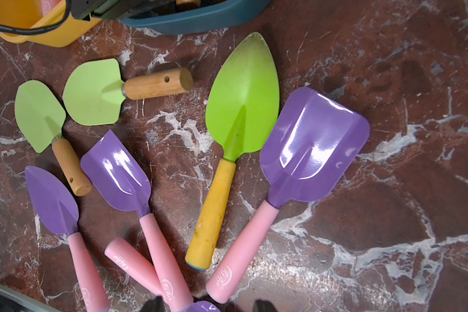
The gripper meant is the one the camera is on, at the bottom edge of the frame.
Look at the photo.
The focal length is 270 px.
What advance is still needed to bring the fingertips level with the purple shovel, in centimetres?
15.0
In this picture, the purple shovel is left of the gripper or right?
right
